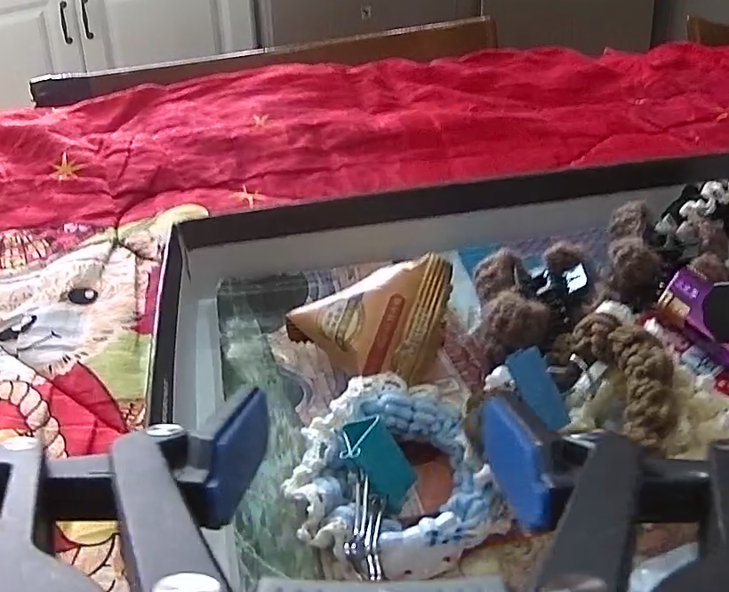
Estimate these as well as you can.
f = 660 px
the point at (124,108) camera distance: 47 centimetres
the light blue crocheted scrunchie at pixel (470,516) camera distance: 17 centimetres
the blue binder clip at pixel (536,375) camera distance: 19 centimetres
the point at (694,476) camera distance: 9 centimetres
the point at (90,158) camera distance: 40 centimetres
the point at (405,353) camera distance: 21 centimetres
